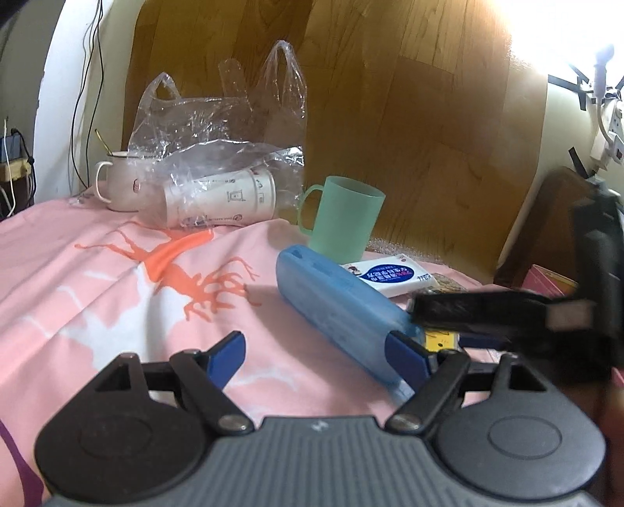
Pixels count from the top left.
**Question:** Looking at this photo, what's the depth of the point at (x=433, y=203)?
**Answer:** approximately 42.7 centimeters

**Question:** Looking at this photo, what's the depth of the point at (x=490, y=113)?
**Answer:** approximately 34.1 centimeters

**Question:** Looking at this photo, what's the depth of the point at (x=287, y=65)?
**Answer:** approximately 35.2 centimeters

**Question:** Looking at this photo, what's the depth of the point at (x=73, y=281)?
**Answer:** approximately 17.9 centimeters

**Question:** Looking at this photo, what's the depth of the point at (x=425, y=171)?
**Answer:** approximately 40.5 centimeters

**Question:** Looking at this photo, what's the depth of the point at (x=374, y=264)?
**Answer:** approximately 33.8 centimeters

